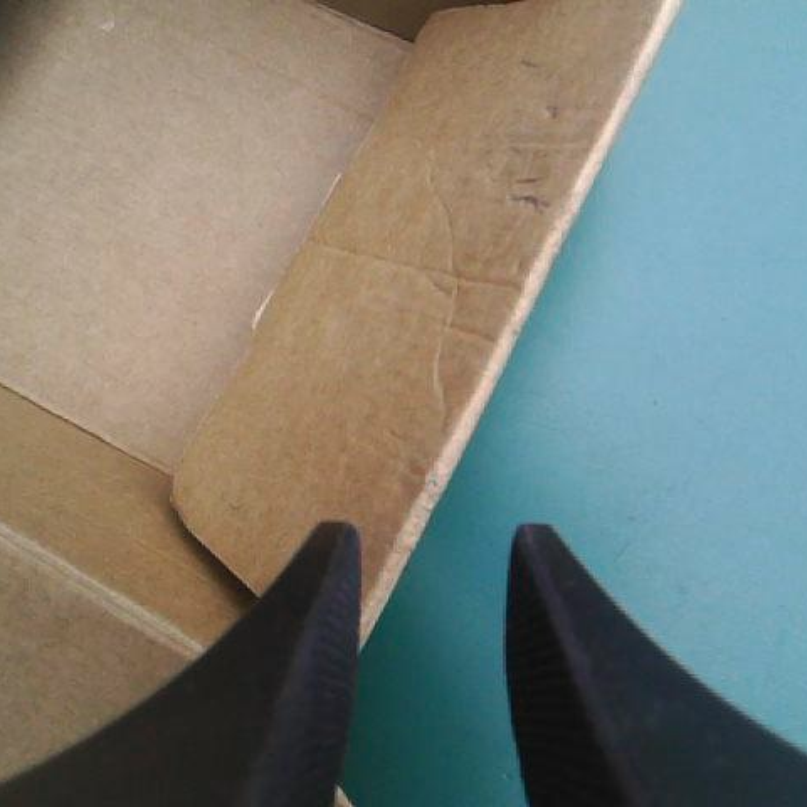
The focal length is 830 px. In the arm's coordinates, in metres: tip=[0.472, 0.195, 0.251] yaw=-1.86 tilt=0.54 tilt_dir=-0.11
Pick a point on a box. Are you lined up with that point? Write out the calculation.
Box: pixel (221, 251)
Spot straight below the gripper: (475, 541)
Offset right in the image ≈ -0.090 m
Offset up in the image ≈ 0.098 m
Image right, in the arm's axes = (cos(yaw), sin(yaw)) = (cos(-1.86), sin(-1.86)) = (-0.285, -0.958)
Image up, in the arm's axes = (-sin(yaw), cos(yaw)) = (0.958, -0.285)
Move = offset right · image right + offset up · image up = -0.090 · (-0.285, -0.958) + 0.098 · (0.958, -0.285) = (0.120, 0.058) m
New position = tip + move = (0.472, 0.195) + (0.120, 0.058) = (0.592, 0.253) m
Distance to move = √(0.120² + 0.058²) = 0.133 m
Lined up (within 0.02 m)? 0.133 ≥ 0.02, so no
